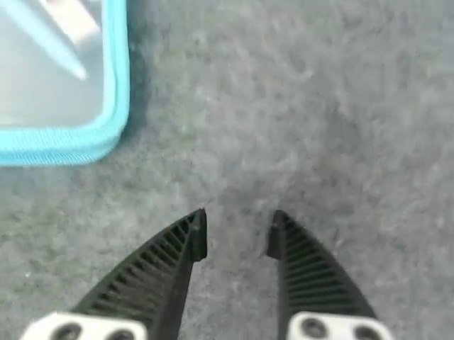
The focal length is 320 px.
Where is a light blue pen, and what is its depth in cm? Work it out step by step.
Location: (19, 12)
Edge pixels: (38, 44), (51, 30)
Size in the image = sqrt((51 - 38)^2 + (44 - 30)^2) = 19 px
Physical size: about 1.0 cm
Distance = focal length * physical size / size in the image = 320 * 1.0 / 19 = 16.8 cm
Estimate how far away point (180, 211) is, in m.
0.170
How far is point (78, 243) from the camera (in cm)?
16.0
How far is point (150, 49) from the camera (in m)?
0.183
